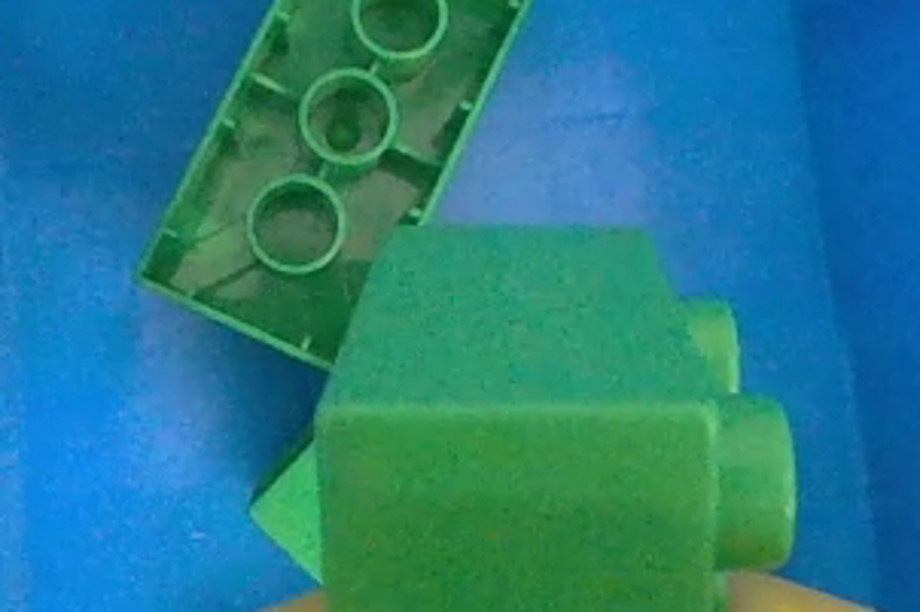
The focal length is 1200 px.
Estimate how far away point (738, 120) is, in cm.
19.1
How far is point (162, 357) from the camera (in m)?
0.173
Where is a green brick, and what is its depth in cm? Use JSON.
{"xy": [342, 123], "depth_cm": 17.0}
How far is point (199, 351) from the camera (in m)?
0.174
